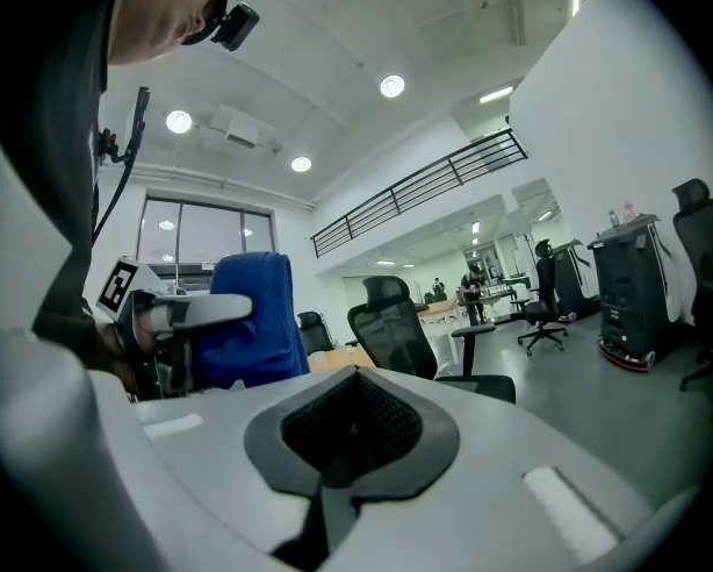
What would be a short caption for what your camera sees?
Bright workspace with a mezzanine railing
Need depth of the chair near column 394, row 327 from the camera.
I'd say 3.0 feet.
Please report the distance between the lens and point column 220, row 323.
0.4 feet from the camera.
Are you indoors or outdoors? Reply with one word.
Indoors
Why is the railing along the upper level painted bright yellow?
The railing on the upper level is black, not bright yellow.
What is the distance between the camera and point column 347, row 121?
It's roughly 11.6 feet from the lens.
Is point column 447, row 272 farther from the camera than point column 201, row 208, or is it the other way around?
Point column 447, row 272 is farther.
